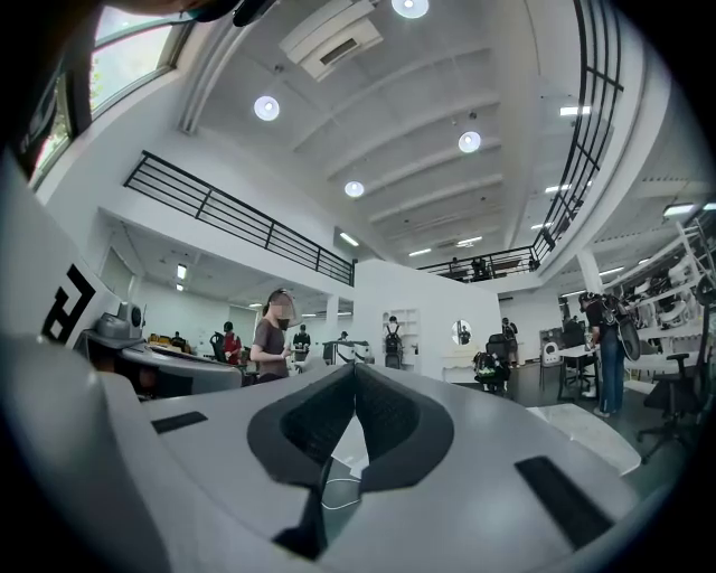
Q: Could you check which is nearer to the camera, pixel column 416, row 259 or pixel column 355, row 172?
A: Pixel column 355, row 172
Q: Please report the distance between the lens and pixel column 328, row 151. Give it in centimetres.
A: 383 cm
Q: Is the camera closer to pixel column 459, row 367 than to pixel column 450, row 280? Yes or no?
A: Yes
